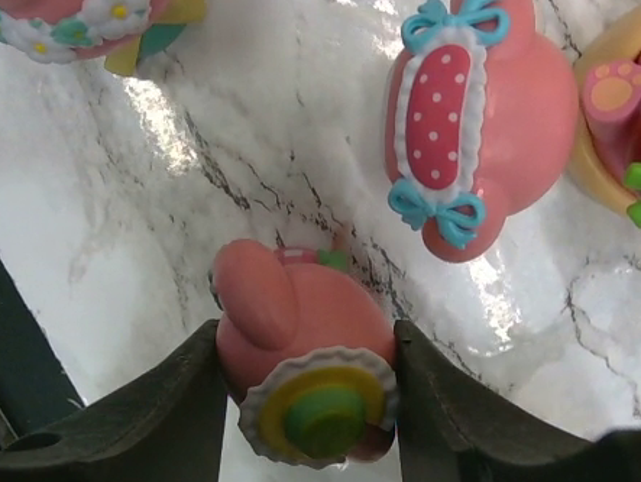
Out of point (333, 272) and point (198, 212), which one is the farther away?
point (198, 212)

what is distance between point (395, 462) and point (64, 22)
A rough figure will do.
0.15 meters

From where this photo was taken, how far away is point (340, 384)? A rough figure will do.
0.12 meters

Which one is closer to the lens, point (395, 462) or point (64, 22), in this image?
point (64, 22)

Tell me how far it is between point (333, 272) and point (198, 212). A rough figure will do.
0.05 meters

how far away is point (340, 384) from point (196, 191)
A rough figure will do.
0.07 meters

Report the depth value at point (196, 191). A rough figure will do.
0.16 meters

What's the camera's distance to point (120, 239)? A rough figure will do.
0.16 meters

